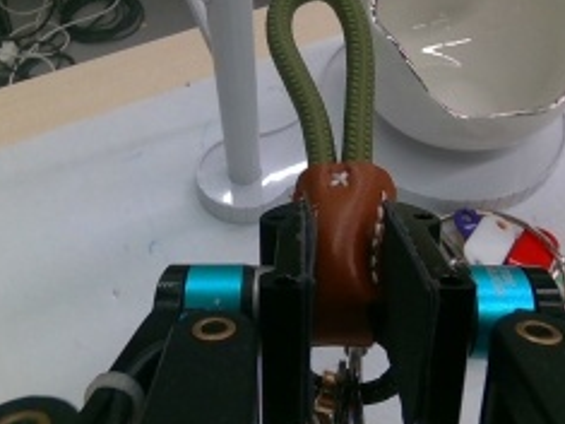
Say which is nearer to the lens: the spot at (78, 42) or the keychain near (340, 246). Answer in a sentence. Of the spot at (78, 42) and the keychain near (340, 246), nearest the camera position is the keychain near (340, 246).
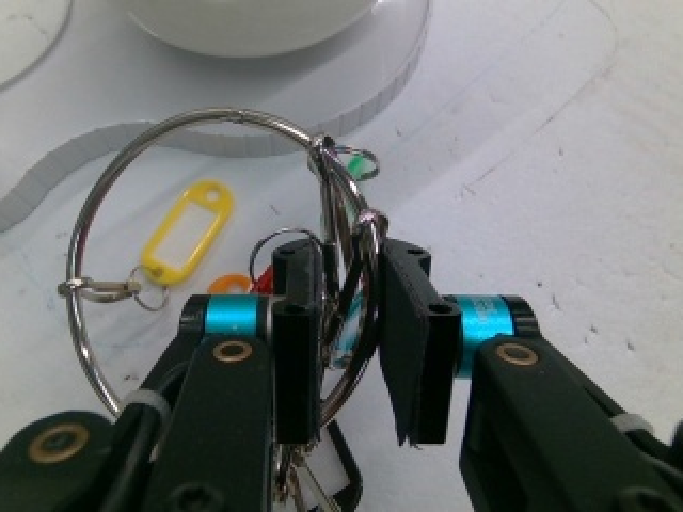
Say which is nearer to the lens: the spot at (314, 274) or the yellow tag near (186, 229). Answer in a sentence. Of the spot at (314, 274) and the yellow tag near (186, 229), nearest the camera position is the spot at (314, 274).
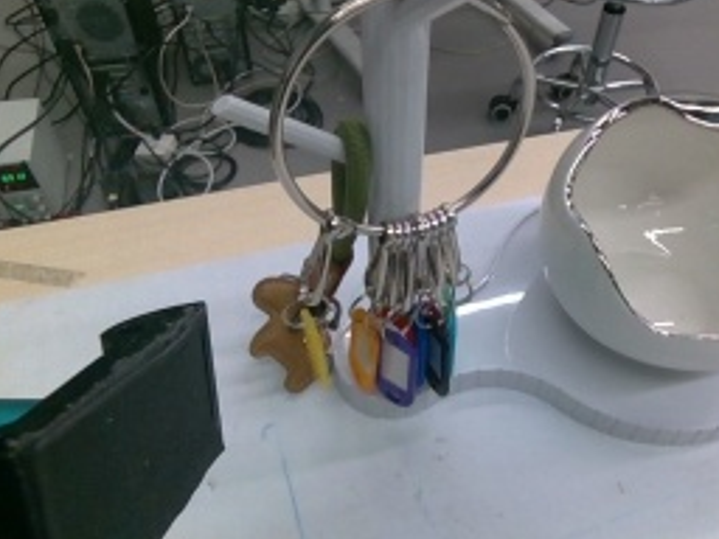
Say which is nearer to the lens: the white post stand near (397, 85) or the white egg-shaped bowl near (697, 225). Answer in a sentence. Of the white post stand near (397, 85) and the white egg-shaped bowl near (697, 225), nearest the camera position is the white post stand.
